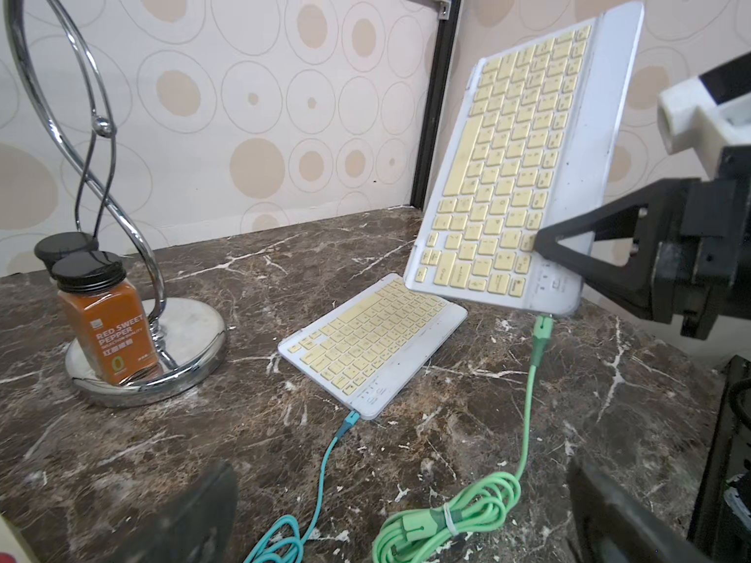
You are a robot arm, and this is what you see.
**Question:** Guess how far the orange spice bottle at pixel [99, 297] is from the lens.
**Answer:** Looks like 26.4 cm.

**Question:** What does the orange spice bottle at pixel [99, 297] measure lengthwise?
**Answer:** Estimated 11.3 cm.

